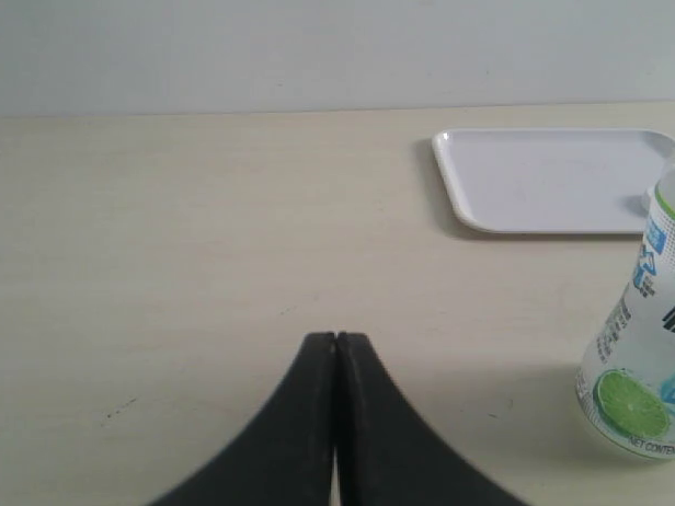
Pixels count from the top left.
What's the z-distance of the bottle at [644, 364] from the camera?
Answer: 264 millimetres
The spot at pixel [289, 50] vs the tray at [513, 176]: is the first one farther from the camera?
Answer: yes
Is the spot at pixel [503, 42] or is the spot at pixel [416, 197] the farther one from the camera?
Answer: the spot at pixel [503, 42]
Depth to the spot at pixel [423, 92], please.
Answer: 657 millimetres
